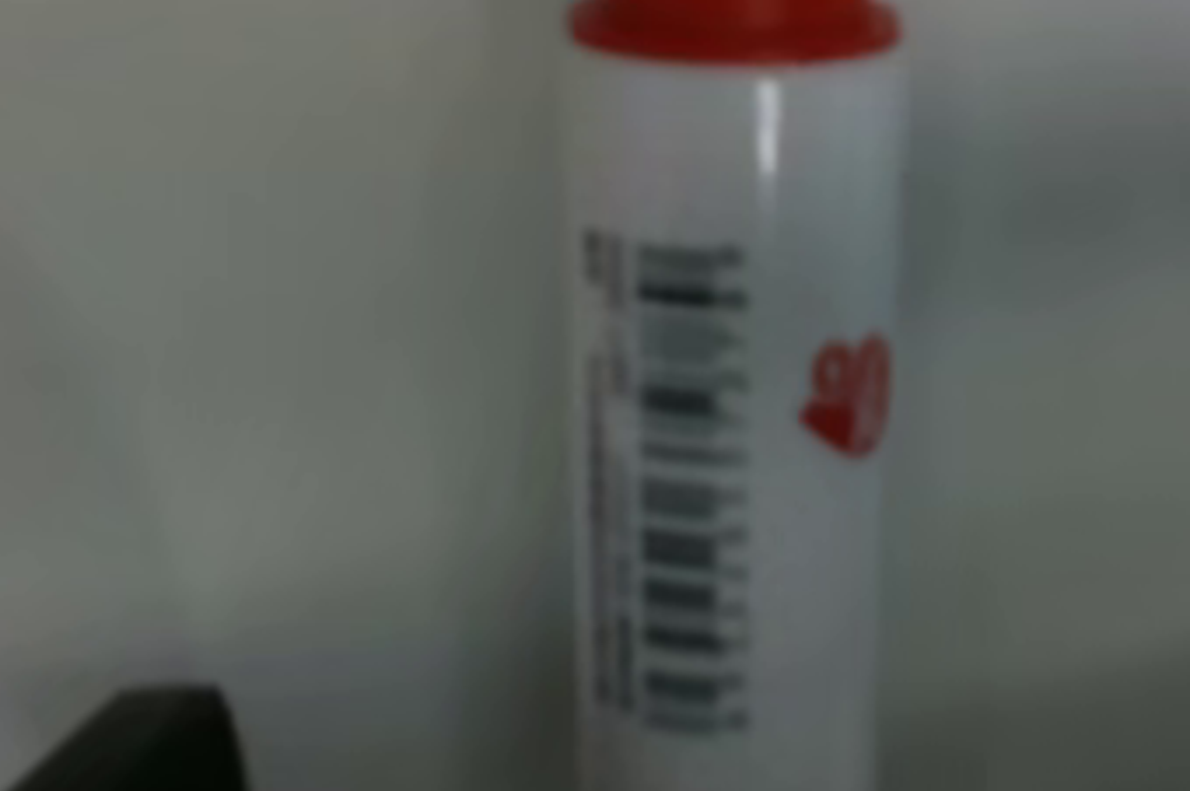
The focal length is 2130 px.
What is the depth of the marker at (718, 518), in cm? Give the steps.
Physical size ≈ 1.4 cm
Endpoints: (579, 518), (880, 518)
Size in the image = 880 - 579 = 301 px
Depth = focal length × physical size / size in the image = 2130 × 1.4 / 301 = 9.9 cm
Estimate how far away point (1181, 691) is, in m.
0.118
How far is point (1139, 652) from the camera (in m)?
0.118
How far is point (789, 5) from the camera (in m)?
0.091
